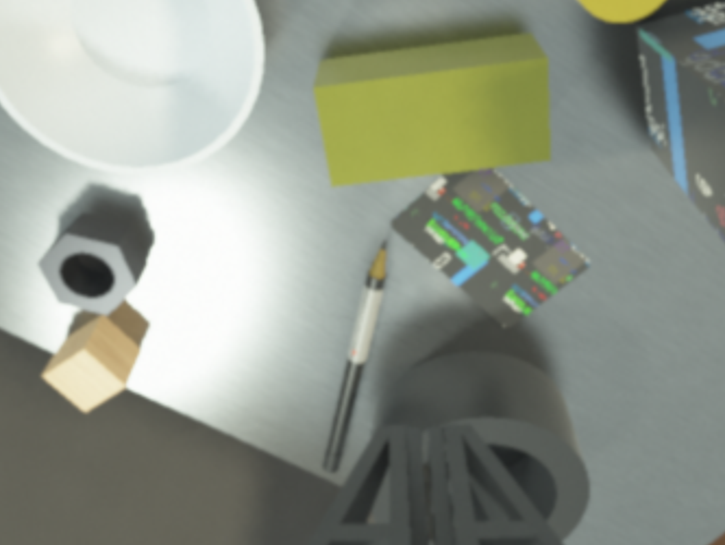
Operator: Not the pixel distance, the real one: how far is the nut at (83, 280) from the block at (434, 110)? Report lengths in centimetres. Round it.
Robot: Approximately 19 cm
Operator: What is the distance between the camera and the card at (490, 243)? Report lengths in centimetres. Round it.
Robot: Approximately 35 cm
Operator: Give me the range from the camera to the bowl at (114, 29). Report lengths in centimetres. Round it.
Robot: Approximately 30 cm
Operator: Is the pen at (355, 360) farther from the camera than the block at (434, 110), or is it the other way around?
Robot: The pen
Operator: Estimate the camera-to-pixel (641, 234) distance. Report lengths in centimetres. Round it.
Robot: Approximately 35 cm
